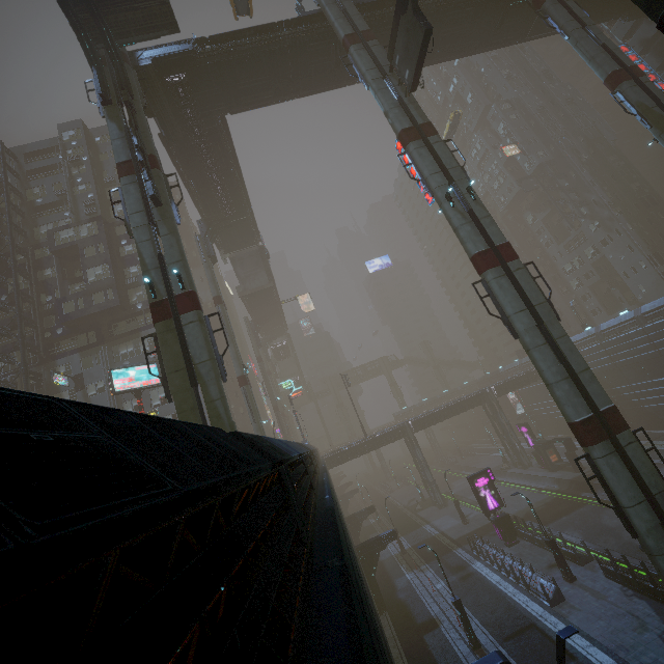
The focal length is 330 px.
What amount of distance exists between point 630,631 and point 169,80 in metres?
42.7

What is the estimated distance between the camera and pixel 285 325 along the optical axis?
7069cm

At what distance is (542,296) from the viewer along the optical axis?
1639cm

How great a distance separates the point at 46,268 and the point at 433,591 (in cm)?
5013

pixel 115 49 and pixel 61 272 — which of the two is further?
pixel 61 272

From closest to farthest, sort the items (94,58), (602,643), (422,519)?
(602,643) → (94,58) → (422,519)

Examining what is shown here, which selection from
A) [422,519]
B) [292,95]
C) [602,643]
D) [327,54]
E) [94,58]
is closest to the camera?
[602,643]

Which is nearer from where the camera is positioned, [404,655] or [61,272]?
[404,655]

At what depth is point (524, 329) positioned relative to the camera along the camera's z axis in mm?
15789

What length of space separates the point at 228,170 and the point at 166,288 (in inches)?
894

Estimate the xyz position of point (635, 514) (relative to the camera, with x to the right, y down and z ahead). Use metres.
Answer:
(12.18, 7.31, 13.33)

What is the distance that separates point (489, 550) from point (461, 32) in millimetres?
44768

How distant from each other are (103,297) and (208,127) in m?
20.5

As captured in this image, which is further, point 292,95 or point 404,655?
point 292,95

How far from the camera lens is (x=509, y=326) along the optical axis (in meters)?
16.1

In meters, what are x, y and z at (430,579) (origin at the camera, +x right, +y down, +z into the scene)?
(8.35, 21.07, 28.27)

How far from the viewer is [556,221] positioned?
61906mm

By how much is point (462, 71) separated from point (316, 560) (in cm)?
8814

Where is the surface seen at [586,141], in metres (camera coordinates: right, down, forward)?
(43.20, -32.29, 56.31)

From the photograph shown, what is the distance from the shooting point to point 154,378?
25859 mm

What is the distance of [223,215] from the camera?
38.0m

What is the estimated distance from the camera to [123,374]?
2491 centimetres

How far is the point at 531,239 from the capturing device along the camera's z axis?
6662 centimetres
